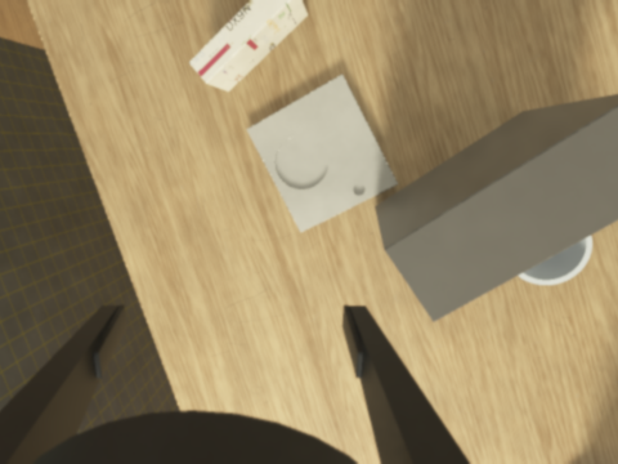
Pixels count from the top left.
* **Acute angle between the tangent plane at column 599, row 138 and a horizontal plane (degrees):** 0
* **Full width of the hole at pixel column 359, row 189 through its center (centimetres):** 1.1
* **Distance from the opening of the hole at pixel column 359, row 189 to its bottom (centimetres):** 0.4
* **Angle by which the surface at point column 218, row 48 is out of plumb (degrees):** 90
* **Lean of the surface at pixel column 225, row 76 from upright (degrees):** 0
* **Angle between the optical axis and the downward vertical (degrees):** 12
